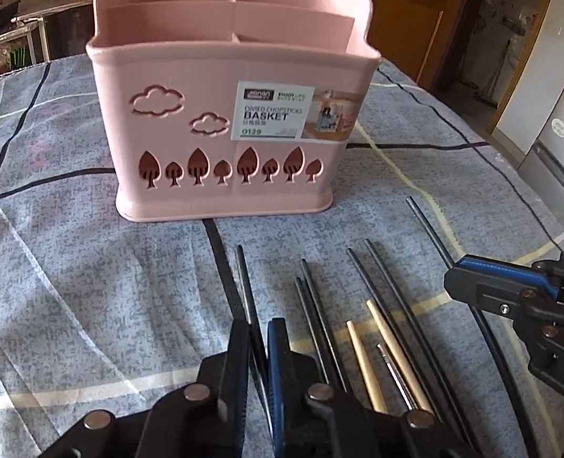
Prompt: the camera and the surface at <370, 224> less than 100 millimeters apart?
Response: no

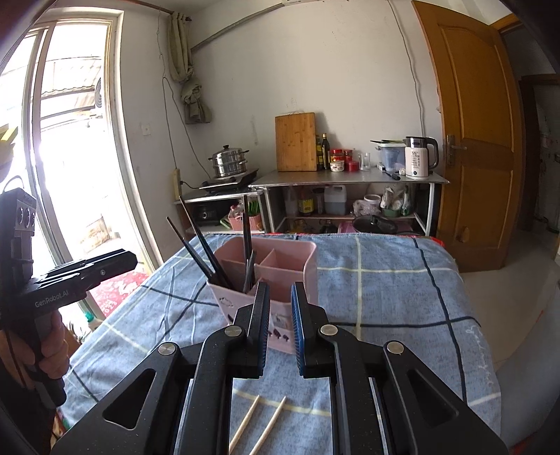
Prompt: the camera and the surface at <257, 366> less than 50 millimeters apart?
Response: no

